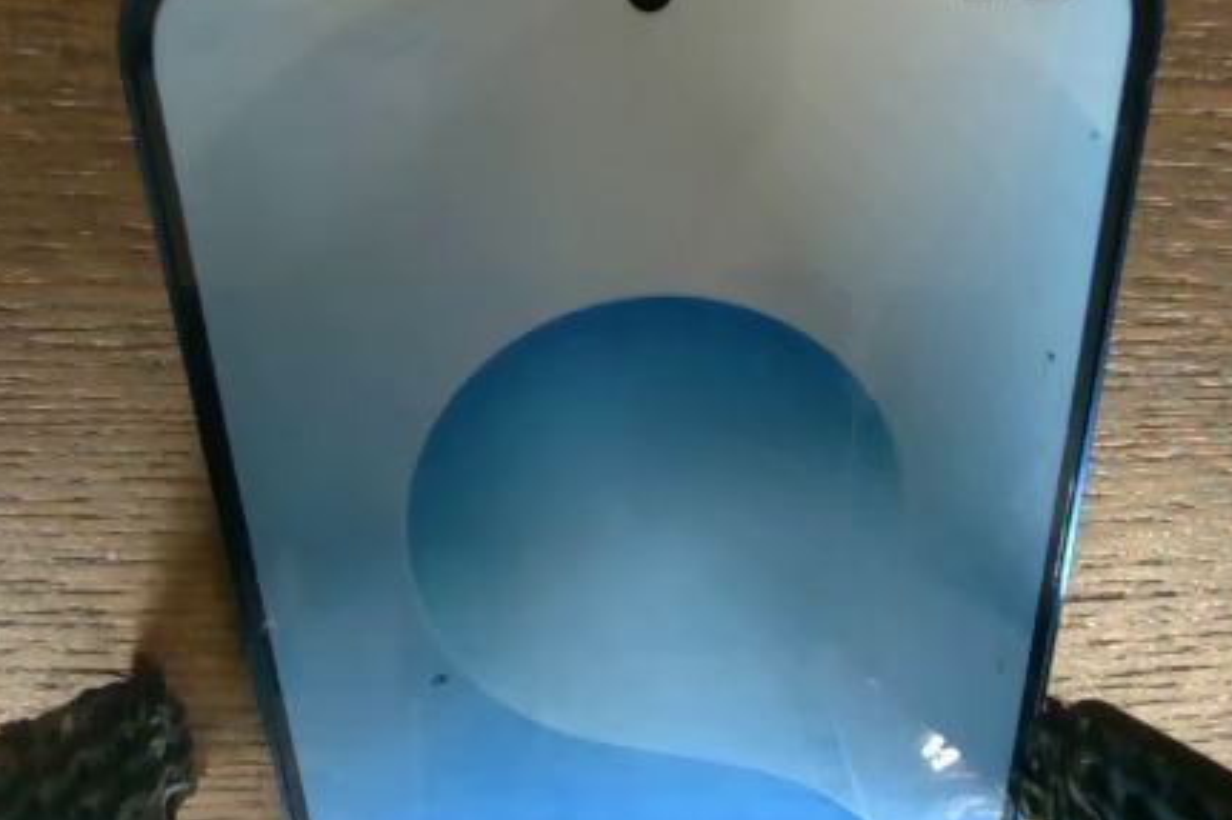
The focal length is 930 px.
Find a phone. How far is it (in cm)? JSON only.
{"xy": [638, 187], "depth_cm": 7.2}
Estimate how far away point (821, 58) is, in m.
0.069
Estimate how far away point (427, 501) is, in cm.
8.2
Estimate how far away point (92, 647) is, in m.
0.094
